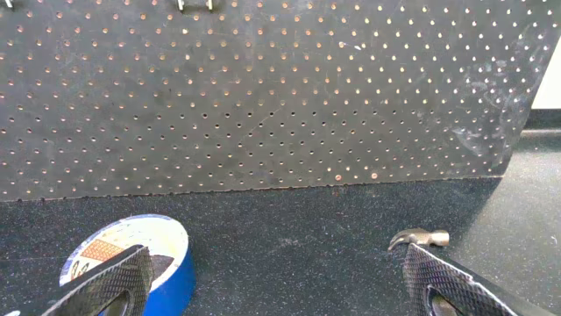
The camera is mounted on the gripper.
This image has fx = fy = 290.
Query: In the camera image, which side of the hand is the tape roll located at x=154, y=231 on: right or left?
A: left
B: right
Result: A
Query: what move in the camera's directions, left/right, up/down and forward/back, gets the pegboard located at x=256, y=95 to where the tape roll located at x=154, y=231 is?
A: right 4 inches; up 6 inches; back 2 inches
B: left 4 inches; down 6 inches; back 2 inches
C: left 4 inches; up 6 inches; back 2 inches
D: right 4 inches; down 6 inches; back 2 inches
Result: B
